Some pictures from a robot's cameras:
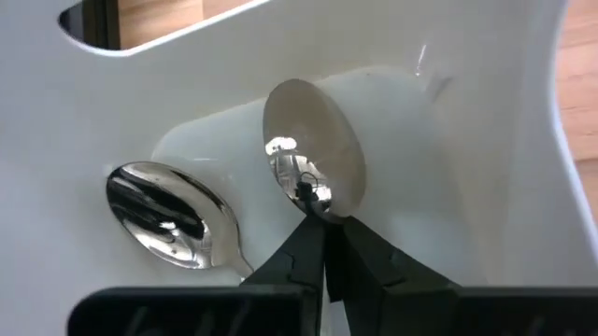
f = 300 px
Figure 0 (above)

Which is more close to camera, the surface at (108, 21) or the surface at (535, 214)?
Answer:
the surface at (535, 214)
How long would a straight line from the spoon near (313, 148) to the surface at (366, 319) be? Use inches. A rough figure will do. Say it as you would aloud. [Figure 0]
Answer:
two inches
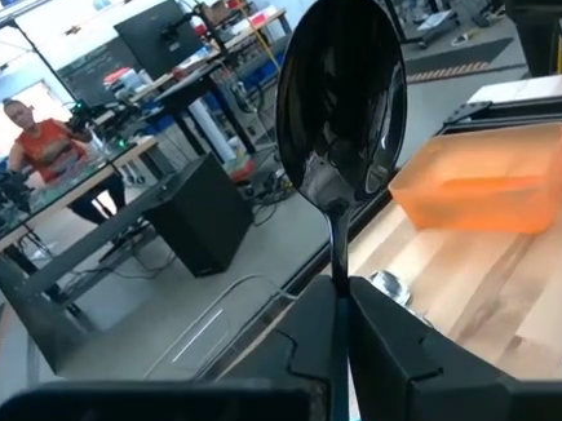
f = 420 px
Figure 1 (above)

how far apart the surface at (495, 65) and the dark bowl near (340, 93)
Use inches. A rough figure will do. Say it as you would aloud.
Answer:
one hundred thirty-four inches
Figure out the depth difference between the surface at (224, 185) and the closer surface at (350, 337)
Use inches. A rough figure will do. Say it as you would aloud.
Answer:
one hundred ten inches
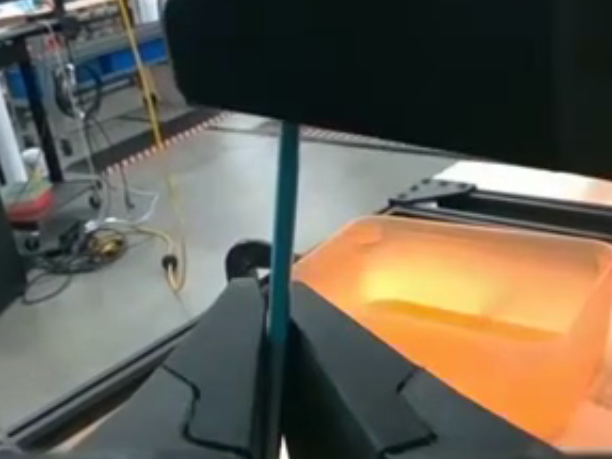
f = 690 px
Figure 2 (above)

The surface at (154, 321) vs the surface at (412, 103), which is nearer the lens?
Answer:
the surface at (412, 103)
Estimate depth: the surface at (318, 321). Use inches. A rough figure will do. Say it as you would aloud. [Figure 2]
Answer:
four inches
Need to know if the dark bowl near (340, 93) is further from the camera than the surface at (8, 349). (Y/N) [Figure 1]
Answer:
N
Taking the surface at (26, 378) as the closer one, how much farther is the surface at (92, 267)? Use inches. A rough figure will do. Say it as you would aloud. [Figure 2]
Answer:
twenty-eight inches
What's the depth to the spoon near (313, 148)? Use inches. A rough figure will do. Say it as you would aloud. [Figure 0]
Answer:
four inches
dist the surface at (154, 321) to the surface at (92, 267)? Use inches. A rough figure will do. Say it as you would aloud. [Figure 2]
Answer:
twenty-five inches
